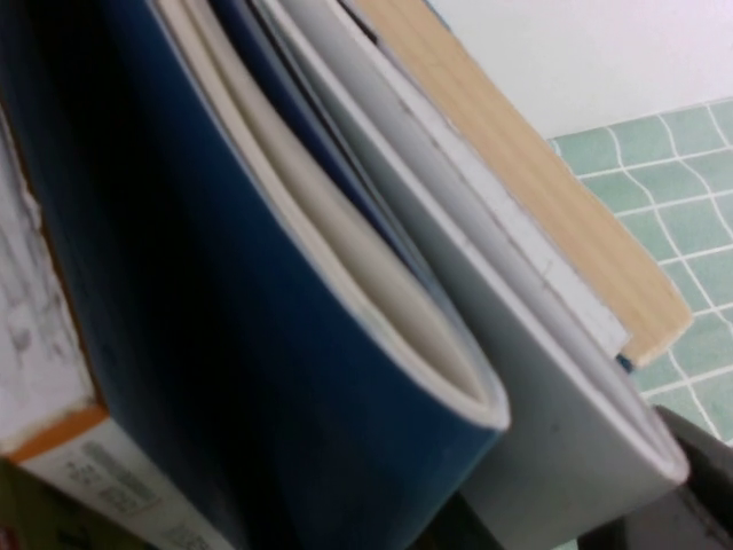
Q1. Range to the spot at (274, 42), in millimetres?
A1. roughly 94 millimetres

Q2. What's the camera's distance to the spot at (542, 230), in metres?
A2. roughly 0.148 metres

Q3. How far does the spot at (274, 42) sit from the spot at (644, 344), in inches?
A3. roughly 3.9 inches

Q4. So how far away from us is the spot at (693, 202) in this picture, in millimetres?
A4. roughly 548 millimetres

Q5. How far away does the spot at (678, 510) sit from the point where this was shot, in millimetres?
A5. roughly 82 millimetres

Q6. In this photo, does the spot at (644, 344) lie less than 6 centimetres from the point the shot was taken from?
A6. no

